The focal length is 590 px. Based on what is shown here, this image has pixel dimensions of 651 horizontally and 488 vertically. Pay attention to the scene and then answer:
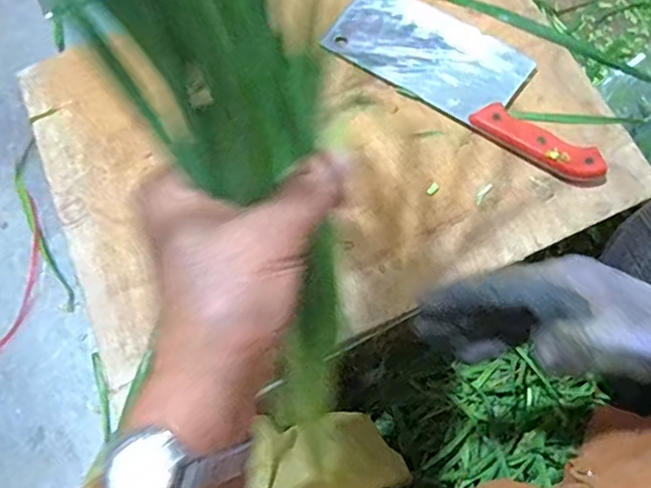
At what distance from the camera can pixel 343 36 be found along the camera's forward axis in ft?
1.93

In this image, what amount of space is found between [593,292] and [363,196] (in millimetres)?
268

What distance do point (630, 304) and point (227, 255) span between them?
19.7cm

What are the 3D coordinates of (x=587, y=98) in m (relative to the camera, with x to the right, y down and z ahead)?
(0.243, -0.134, 0.522)

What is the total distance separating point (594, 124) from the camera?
0.51 m

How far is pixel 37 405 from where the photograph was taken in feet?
1.71

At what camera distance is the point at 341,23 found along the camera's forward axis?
594 millimetres

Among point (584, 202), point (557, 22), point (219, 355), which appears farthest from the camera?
point (557, 22)

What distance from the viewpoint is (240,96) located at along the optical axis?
0.758ft

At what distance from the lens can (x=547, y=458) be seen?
510 mm

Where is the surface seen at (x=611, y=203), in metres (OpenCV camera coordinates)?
(0.252, -0.036, 0.490)

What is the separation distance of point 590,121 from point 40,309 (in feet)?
1.70

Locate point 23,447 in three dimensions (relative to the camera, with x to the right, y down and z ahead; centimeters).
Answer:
(-24.2, 16.7, 50.9)

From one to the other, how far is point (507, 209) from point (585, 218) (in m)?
0.07

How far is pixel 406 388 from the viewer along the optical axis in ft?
2.06

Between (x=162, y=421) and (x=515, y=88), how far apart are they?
43.8 centimetres

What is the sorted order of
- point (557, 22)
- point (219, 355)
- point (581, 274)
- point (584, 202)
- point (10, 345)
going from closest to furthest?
point (219, 355) → point (581, 274) → point (584, 202) → point (10, 345) → point (557, 22)

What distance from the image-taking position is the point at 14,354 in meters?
0.54

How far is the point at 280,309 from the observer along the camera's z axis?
0.24 metres

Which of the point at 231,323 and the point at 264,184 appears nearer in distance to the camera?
the point at 231,323

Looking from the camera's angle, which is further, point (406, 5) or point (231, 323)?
point (406, 5)

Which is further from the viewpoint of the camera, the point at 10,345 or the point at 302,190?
the point at 10,345

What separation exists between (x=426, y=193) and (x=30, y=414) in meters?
0.38
